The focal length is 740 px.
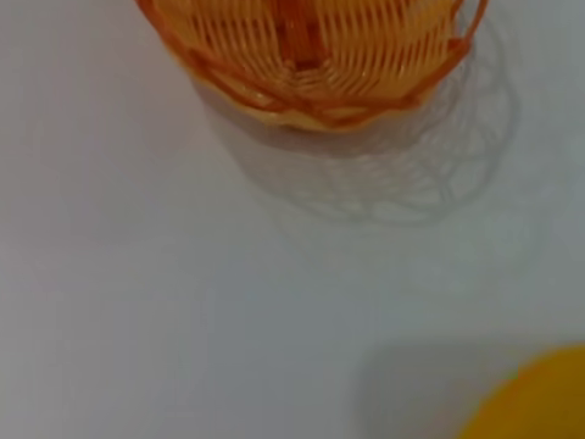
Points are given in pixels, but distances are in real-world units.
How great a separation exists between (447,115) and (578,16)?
7.9 centimetres

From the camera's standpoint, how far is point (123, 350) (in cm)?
22.9

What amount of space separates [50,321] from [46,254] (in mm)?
23

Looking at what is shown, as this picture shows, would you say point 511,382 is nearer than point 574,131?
Yes

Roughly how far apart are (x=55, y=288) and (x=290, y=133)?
9.6cm

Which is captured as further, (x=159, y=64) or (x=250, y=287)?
(x=159, y=64)

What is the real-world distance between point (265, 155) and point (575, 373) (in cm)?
12.5

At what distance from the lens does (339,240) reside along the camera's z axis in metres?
0.248

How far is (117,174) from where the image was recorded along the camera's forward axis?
25.9 centimetres

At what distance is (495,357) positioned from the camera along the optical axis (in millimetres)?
230

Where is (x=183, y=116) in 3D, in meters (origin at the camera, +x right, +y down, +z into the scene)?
(-0.040, -0.038, 0.272)

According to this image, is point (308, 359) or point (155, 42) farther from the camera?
point (155, 42)

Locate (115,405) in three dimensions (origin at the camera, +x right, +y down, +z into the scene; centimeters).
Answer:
(-5.2, 5.4, 22.1)

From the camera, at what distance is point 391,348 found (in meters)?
0.231

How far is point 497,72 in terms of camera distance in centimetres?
28.6

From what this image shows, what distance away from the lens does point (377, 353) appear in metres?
0.230

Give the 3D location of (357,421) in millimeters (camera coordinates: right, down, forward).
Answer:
(19, 60, 220)

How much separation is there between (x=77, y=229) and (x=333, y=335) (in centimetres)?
9.1

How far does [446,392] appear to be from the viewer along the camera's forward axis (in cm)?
22.5

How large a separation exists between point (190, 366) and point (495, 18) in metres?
0.186

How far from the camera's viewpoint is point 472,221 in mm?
253
